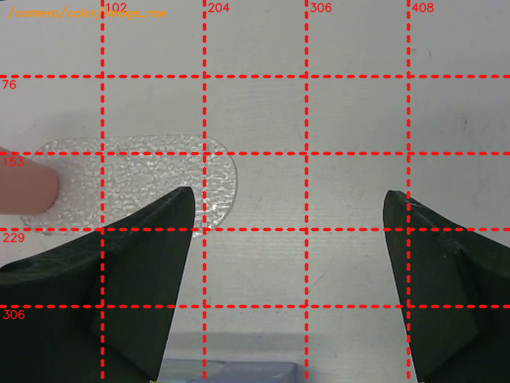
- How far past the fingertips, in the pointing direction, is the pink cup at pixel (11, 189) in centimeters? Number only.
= 14.7
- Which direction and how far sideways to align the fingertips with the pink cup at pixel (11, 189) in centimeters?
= 29.6 left
